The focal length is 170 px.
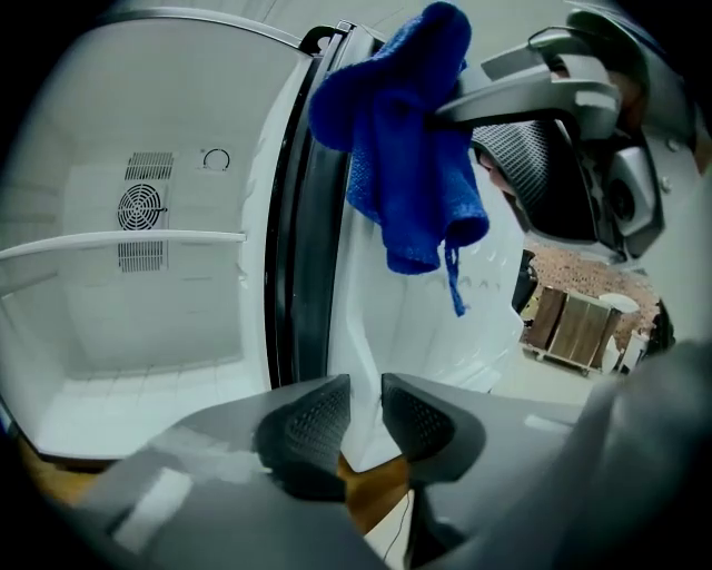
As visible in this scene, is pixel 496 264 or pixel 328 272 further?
pixel 496 264

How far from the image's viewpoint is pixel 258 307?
130 mm

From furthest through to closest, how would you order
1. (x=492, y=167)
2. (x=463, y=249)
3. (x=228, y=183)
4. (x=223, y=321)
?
(x=223, y=321) → (x=228, y=183) → (x=463, y=249) → (x=492, y=167)

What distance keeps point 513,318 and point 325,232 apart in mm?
358

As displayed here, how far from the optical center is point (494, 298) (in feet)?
0.880

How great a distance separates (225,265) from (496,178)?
376 mm

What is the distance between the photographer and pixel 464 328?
234 millimetres

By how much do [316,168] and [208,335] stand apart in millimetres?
356

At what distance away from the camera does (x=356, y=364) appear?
0.319ft

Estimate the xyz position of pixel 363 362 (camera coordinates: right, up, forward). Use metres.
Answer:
(0.000, -0.042, 0.092)

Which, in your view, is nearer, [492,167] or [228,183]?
[492,167]

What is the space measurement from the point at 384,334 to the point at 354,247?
0.092 m

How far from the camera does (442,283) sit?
176 mm

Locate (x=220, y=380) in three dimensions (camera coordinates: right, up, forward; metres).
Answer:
(-0.217, -0.139, 0.193)

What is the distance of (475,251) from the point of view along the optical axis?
196mm

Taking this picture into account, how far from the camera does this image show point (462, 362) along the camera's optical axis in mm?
267

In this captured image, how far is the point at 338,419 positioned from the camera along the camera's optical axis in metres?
0.096
